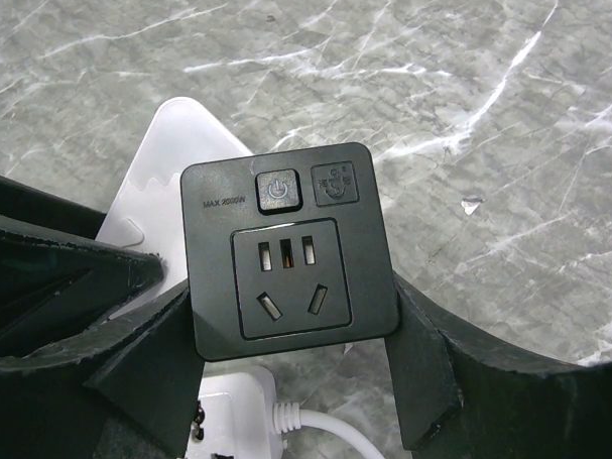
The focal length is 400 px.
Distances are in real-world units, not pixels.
Report the point-to-point distance between point column 166, row 149 and point column 513, row 67.
212 mm
Camera-to-point column 507, row 160 range?
226 mm
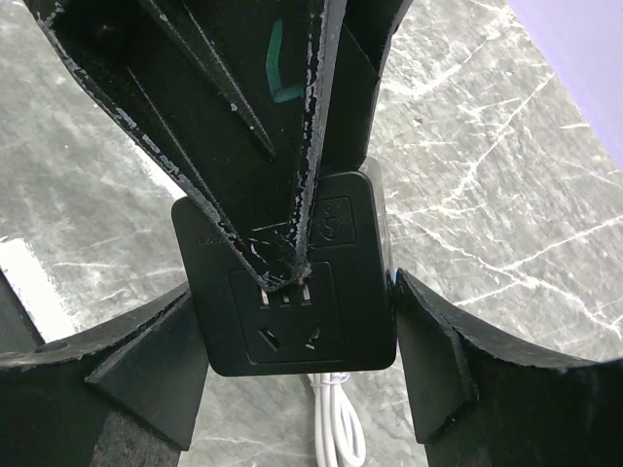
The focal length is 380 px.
Report the point-to-point distance between point column 275, row 187 and point column 520, row 89.
558 mm
Camera-to-point column 275, row 187 range?
94 mm
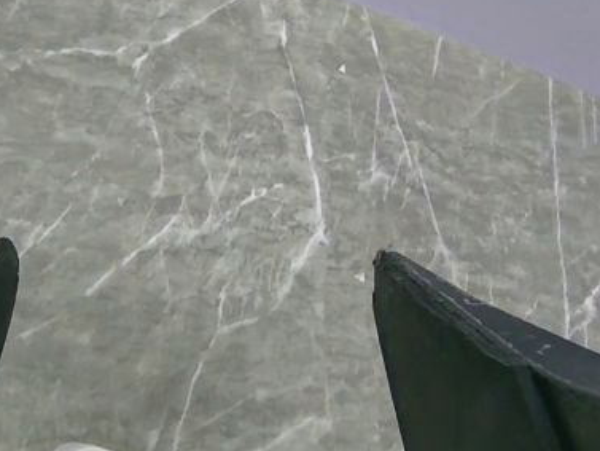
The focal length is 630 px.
Report the point-to-point distance between point column 58, row 19 and point column 408, row 286.
388 mm
Camera-to-point column 492, row 399 range?
90 mm
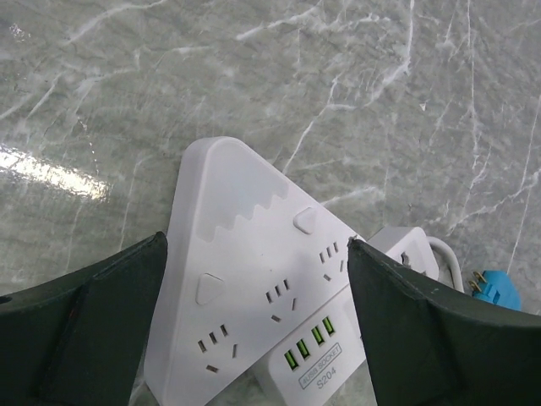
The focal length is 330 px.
Report the point-to-point distance between point column 330, row 314 and point column 117, row 316.
134 mm
Camera-to-point column 172, row 295 range?
152 mm
